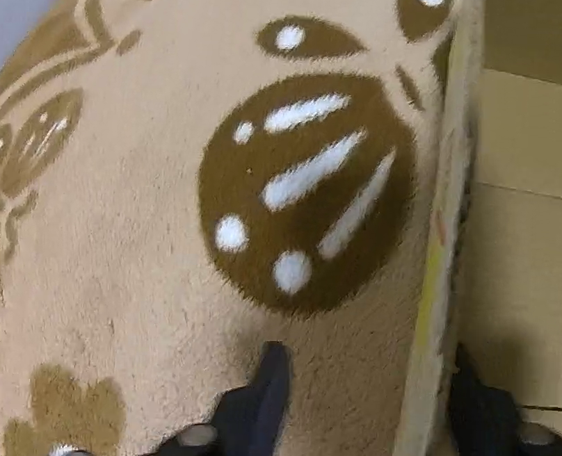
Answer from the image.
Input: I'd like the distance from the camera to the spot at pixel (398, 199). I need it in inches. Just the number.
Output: 7.5
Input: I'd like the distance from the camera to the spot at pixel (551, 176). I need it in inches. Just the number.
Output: 6.9
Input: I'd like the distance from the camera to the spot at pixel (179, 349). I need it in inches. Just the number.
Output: 7.7
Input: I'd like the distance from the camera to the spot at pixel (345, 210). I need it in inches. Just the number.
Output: 7.7
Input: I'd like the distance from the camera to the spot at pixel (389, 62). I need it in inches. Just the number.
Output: 8.4
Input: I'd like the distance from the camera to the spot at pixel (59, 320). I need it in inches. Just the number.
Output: 8.6
